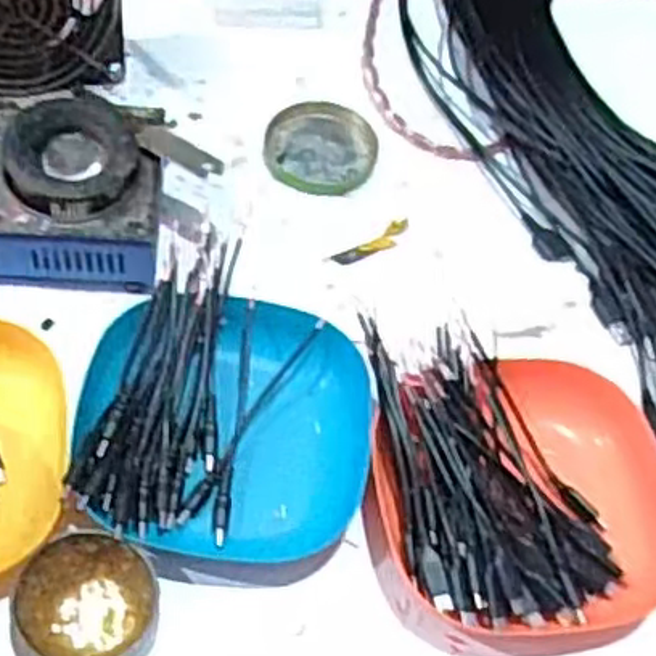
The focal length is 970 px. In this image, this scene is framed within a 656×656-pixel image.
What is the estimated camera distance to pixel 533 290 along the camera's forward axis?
0.560 m

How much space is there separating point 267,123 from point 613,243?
8.43 inches

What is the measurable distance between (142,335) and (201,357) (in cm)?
3.1

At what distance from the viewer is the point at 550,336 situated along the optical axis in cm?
54.3

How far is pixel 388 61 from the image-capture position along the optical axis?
645mm

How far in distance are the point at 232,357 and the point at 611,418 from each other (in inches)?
7.43

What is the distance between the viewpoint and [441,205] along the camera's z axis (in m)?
0.588

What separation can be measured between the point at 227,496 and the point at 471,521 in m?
0.115

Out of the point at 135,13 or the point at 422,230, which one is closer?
the point at 422,230

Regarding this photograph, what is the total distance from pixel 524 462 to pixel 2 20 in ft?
1.233

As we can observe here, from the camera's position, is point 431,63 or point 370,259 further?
point 431,63

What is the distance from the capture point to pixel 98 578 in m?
0.433

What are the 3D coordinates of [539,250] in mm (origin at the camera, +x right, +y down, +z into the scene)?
(119, -42, 577)

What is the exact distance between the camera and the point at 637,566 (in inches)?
17.91

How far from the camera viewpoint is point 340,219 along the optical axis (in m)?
0.574

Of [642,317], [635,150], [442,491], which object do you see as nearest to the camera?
[442,491]

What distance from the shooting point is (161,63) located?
625 mm

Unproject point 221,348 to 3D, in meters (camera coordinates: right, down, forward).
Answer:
(-0.054, 0.011, 0.489)

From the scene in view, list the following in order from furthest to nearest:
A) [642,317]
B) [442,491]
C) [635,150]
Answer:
[635,150] → [642,317] → [442,491]

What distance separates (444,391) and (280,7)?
323 mm

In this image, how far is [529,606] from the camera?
0.434 metres

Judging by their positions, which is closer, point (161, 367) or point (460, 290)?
point (161, 367)

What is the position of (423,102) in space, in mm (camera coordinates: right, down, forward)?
(57, -136, 628)
